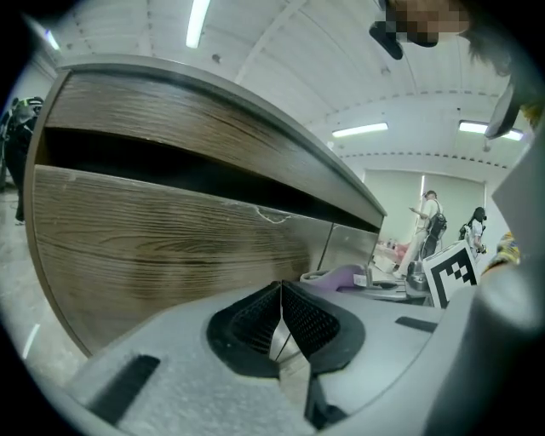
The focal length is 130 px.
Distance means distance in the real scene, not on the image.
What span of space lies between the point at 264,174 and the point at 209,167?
0.157 feet

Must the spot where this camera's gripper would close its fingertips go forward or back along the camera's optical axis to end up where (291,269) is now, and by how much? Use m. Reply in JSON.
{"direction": "forward", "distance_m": 0.065}

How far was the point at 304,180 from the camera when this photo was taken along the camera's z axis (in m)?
0.146

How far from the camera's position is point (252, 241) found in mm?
128

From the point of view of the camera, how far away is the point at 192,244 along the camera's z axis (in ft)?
0.310

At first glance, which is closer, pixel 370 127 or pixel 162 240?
pixel 162 240

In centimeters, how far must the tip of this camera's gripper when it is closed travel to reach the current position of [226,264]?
5.8

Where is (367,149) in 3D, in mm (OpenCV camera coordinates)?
(2543, -1905, 2969)

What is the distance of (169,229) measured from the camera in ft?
0.268

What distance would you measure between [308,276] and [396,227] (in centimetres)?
393.1

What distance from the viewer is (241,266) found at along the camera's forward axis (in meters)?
0.127

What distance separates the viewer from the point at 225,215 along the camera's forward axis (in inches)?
4.18

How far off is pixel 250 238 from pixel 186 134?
0.105m

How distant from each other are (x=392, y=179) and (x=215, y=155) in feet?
14.297

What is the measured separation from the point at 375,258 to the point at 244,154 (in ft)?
11.332

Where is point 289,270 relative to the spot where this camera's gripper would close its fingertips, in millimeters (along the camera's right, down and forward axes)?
(10, 22, 63)

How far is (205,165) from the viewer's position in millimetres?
91

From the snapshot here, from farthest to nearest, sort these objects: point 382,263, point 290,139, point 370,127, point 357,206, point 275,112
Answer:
1. point 382,263
2. point 370,127
3. point 357,206
4. point 290,139
5. point 275,112

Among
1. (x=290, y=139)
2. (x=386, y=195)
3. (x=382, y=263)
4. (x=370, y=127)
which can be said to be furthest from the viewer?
(x=386, y=195)

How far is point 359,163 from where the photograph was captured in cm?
345.5

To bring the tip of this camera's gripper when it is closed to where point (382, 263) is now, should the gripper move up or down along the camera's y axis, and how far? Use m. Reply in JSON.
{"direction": "down", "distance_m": 0.955}

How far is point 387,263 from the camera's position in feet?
7.009

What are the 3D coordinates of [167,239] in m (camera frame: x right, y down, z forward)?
(-0.085, 0.018, 0.082)

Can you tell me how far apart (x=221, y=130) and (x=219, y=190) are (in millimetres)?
49

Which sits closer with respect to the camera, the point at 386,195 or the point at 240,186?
the point at 240,186

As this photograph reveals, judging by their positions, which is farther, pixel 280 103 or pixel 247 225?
pixel 280 103

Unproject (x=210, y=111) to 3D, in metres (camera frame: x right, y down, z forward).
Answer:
(-0.052, -0.082, 0.077)
